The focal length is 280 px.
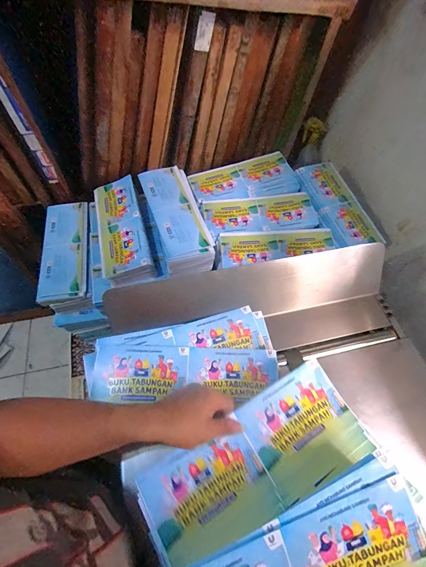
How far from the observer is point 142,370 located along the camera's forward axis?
0.473 m

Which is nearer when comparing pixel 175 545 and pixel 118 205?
pixel 175 545

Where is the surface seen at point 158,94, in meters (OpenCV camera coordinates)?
(-0.154, -0.534, 0.800)

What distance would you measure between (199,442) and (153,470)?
8.4cm

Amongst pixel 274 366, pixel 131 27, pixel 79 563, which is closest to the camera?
pixel 79 563

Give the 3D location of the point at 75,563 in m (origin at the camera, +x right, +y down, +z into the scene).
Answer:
(-0.116, 0.236, 0.238)

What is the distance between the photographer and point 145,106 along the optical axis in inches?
32.18

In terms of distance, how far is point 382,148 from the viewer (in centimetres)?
80.6

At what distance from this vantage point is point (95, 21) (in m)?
0.600

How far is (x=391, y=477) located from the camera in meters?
0.326

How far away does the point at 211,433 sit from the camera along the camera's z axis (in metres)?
0.369

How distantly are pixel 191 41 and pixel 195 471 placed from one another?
0.905 m

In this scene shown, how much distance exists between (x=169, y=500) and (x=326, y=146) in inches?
43.13

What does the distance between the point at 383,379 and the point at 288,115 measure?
92.7 cm

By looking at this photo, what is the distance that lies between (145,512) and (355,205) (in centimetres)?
83.8

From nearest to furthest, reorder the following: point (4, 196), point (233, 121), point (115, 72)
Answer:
point (115, 72), point (233, 121), point (4, 196)

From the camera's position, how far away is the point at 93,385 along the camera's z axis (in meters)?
0.458

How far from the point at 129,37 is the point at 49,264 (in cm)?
59.1

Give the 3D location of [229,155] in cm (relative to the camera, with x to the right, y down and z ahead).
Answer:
(6.1, -46.9, 103.5)

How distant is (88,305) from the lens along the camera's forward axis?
31.61 inches

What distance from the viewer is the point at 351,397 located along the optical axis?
473 millimetres

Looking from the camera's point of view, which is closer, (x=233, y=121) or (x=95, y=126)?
(x=95, y=126)

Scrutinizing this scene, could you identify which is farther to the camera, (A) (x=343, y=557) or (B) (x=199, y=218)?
(B) (x=199, y=218)
